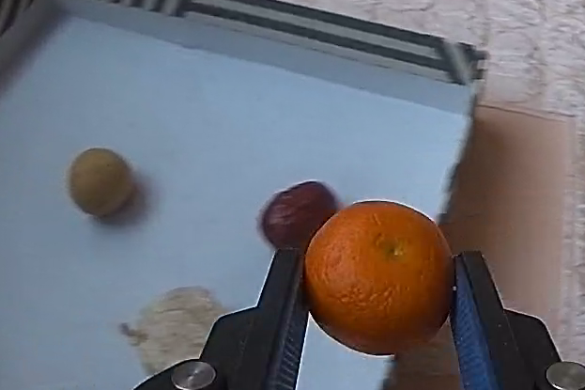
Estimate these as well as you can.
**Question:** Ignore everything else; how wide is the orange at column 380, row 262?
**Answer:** 3.0 centimetres

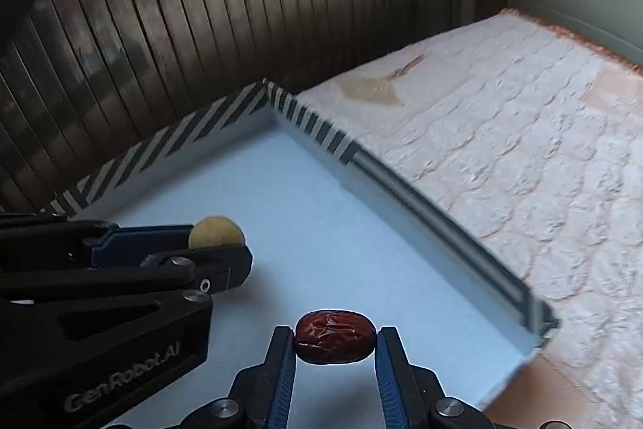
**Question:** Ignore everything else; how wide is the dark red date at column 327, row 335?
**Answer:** 1.8 centimetres

